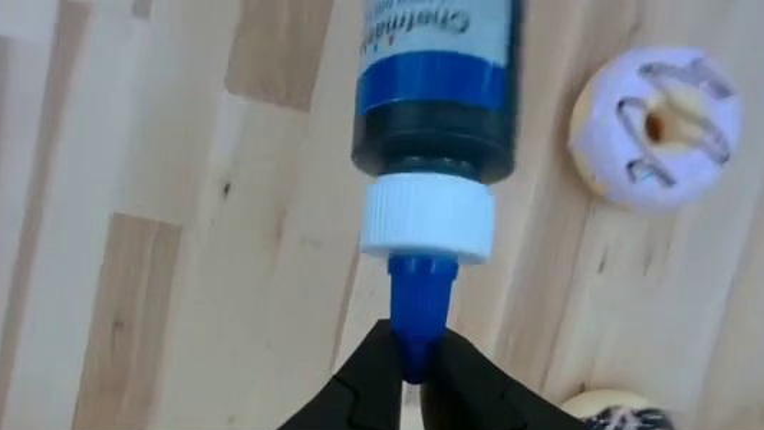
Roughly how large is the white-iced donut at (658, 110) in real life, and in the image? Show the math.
Actual size ≈ 8.4 cm
Edges: (570, 128), (740, 128)
Apparent size = 740 - 570 = 170 px
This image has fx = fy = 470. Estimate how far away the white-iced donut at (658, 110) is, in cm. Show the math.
Depth = focal length · actual size / apparent size = 470 · 8.4 / 170 = 23.2 cm
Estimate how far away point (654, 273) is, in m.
0.270
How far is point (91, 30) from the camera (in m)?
0.237
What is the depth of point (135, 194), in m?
0.246
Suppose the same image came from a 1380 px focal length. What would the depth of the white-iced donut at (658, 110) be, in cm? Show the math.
Depth = focal length · actual size / apparent size = 1380 · 8.4 / 170 = 68.2 cm
